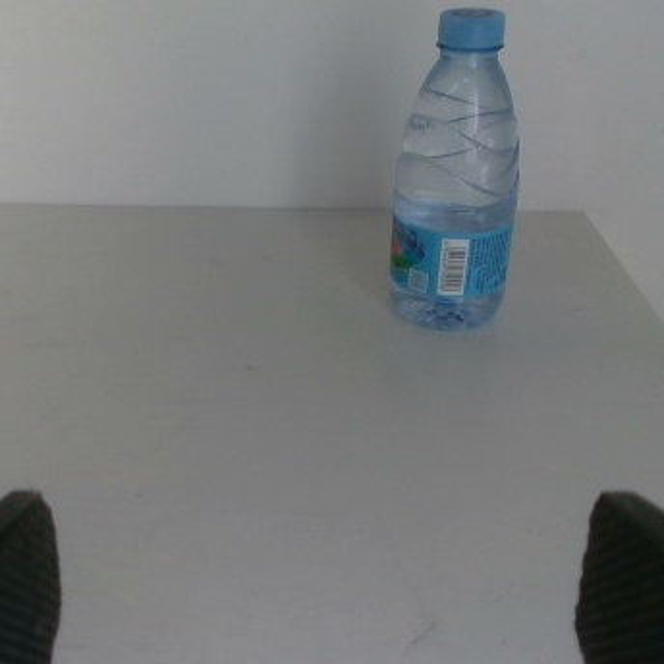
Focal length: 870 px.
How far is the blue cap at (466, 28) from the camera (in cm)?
41.4
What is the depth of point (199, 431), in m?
0.408
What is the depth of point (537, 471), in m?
0.385
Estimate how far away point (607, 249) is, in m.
0.599
